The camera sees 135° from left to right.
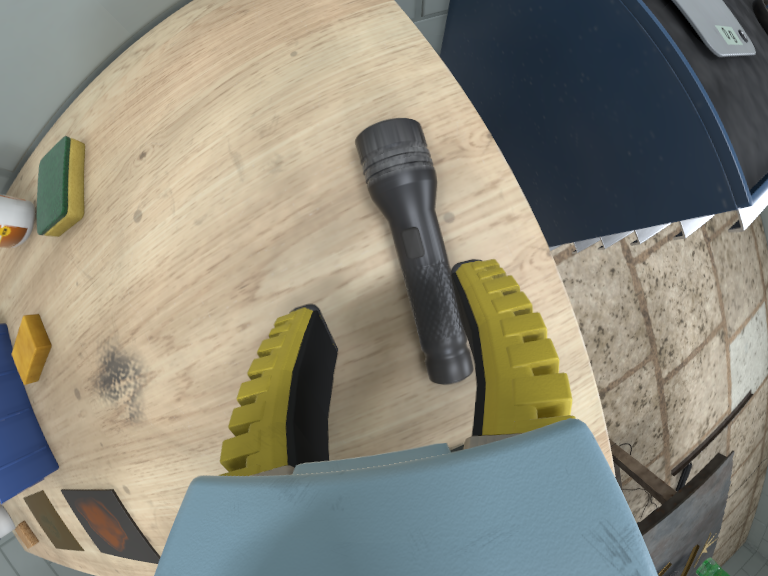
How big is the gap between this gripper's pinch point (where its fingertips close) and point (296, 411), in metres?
0.065

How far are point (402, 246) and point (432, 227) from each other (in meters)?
0.021

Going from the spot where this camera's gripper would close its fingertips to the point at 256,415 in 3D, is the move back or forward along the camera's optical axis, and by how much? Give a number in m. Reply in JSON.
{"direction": "back", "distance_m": 0.057}

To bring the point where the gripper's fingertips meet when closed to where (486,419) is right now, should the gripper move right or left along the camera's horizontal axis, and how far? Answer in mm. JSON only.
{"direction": "right", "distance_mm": 19}

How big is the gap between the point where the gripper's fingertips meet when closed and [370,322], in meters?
0.081

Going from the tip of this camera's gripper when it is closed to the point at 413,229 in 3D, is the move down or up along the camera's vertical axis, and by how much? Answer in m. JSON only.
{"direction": "up", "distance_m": 0.045}

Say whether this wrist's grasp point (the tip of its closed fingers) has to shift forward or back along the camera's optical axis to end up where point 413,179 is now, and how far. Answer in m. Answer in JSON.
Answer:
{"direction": "forward", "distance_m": 0.034}

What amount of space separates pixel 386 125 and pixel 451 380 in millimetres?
156

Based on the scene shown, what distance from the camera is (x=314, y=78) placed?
21.6 centimetres

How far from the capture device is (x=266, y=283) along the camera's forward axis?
0.727 ft

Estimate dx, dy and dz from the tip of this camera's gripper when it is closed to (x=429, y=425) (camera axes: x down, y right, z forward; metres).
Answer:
(0.087, 0.030, 0.080)

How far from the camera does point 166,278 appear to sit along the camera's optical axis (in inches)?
8.87

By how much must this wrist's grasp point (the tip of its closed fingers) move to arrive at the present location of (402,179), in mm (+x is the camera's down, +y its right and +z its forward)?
(-73, 7, 34)

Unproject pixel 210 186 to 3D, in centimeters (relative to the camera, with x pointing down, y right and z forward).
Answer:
(-8.0, -13.6, 22.2)

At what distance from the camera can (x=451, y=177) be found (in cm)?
21.4

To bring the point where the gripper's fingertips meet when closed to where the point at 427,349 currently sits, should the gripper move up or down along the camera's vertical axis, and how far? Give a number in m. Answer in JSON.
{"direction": "down", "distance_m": 0.025}

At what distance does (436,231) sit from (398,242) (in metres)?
0.023

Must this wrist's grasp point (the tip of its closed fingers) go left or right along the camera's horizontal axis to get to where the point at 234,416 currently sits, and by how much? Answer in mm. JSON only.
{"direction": "left", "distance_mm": 47}

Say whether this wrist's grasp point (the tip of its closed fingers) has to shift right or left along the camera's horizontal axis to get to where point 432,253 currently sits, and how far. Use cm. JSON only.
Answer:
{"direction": "right", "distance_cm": 2.5}

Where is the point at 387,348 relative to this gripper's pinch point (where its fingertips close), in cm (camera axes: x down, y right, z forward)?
(2.9, -0.1, 8.0)
